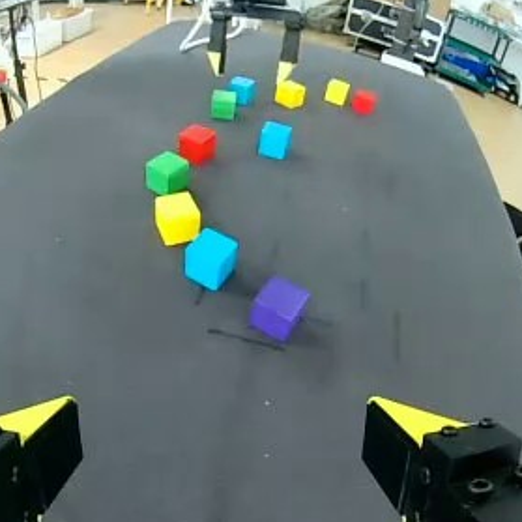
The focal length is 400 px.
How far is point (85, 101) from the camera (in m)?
0.506
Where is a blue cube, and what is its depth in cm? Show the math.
Position in the image: (210, 259)
Opposite edges: (197, 283), (222, 235)
Span in pixels = sqrt((222 - 197)**2 + (283 - 235)**2) = 54 px
True span ~ 4.2 cm
Depth = focal length * true span / span in pixels = 400 * 4.2 / 54 = 31.1 cm
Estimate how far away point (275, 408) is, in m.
0.247
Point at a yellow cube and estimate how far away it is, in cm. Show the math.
Position in the image: (176, 214)
Opposite edges: (173, 195), (182, 241)
Span in pixels = sqrt((182 - 173)**2 + (241 - 195)**2) = 47 px
True span ~ 4.0 cm
Depth = focal length * true span / span in pixels = 400 * 4.0 / 47 = 34.0 cm
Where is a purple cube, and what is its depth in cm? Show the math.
Position in the image: (281, 302)
Opposite edges: (266, 331), (290, 283)
Span in pixels = sqrt((290 - 266)**2 + (331 - 283)**2) = 54 px
True span ~ 3.8 cm
Depth = focal length * true span / span in pixels = 400 * 3.8 / 54 = 28.1 cm
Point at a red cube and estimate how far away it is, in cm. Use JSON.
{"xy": [197, 139], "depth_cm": 40.2}
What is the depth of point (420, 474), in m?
0.070
